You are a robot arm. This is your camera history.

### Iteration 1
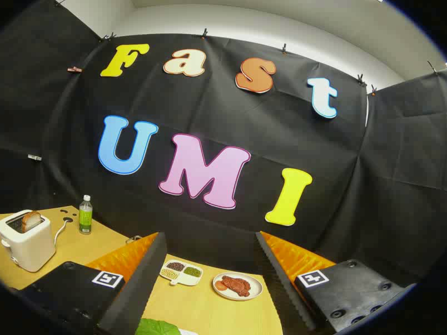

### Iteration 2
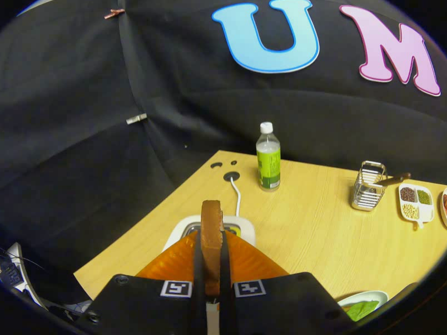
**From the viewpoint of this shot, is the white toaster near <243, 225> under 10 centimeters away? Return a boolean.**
False

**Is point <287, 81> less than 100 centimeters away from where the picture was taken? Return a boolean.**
True

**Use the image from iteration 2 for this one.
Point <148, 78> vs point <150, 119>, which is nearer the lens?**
Point <148, 78>.

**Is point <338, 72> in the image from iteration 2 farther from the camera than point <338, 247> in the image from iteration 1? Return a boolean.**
False

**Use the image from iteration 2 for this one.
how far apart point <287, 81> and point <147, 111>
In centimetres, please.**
67.9 centimeters.

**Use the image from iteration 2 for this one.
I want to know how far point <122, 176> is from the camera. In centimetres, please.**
79.6 centimeters.

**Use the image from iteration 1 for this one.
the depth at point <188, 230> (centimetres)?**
78.4 centimeters.

